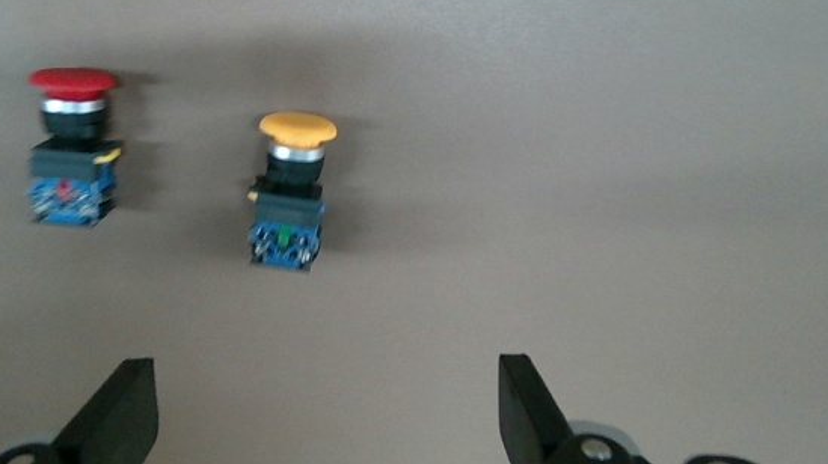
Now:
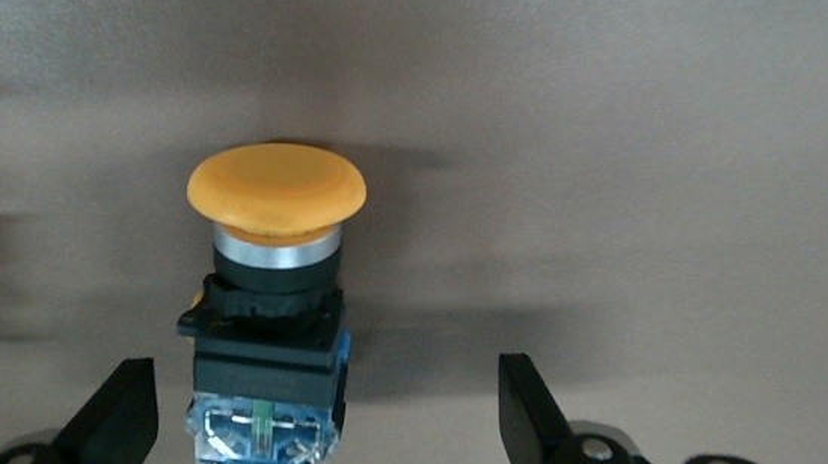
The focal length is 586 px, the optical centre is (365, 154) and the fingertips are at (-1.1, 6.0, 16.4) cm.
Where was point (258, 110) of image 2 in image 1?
[287, 97]
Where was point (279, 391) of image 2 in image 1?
[292, 221]
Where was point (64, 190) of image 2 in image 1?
[188, 131]
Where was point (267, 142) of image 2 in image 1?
[292, 111]
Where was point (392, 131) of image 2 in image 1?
[350, 110]
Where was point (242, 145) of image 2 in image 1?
[279, 111]
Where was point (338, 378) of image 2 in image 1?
[320, 219]
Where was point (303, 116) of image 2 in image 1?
[309, 101]
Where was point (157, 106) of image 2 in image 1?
[239, 92]
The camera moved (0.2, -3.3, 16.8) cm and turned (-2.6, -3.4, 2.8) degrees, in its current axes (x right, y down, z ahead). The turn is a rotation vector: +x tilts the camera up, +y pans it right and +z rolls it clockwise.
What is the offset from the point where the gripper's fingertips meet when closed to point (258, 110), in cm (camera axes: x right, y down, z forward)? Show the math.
Same point in image 1: (287, 97)
Lens distortion: small
Without the rotation = (287, 97) rotated by (2.6, 3.4, -2.8) degrees = (318, 74)
Disparity in x = 318 − 258 = 60 px
Pixels from centre = 318 − 365 = -47 px
Depth = (focal length × move right − pixels from centre × move ahead) ÷ disparity = (586 × 0.2 − (-47) × 16.8) ÷ 60 = (117.2 − (-789.6)) ÷ 60 = 906.8 ÷ 60 = 15.1 cm
Right of the camera = (x − centre x) × depth ÷ focal length = (258 − 365) × 15.1 ÷ 586 = -2.8 cm
Down from the camera = (y − centre y) × depth ÷ focal length = (110 − 154) × 15.1 ÷ 586 = -1.1 cm
From the fingertips = (right, down, depth) − fingertips = (-2.8, -1.1, 15.1) − (-1.1, 6.0, 16.4) = (-1.7, -7.1, -1.3) cm
Would the fingertips close on that exact spot? no
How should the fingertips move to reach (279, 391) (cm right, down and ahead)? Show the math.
Same point in image 1: (292, 221)
Lens distortion: small
Without the rotation = (292, 221) rotated by (2.6, 3.4, -2.8) degrees = (330, 196)
Disparity in y = 196 − 391 = -195 px
Pixels from centre = 196 − 154 = 42 px
Depth = (focal length × move down − pixels from centre × move ahead) ÷ disparity = (586 × (-3.3) − 42 × 16.8) ÷ (-195) = (-1933.8 − 705.6) ÷ (-195) = -2639.4 ÷ (-195) = 13.5 cm
Right of the camera = (x − centre x) × depth ÷ focal length = (279 − 365) × 13.5 ÷ 586 = -2.0 cm
Down from the camera = (y − centre y) × depth ÷ focal length = (391 − 154) × 13.5 ÷ 586 = 5.5 cm
From the fingertips = (right, down, depth) − fingertips = (-2.0, 5.5, 13.5) − (-1.1, 6.0, 16.4) = (-0.9, -0.5, -2.9) cm
Would the fingertips close on that exact spot? maybe
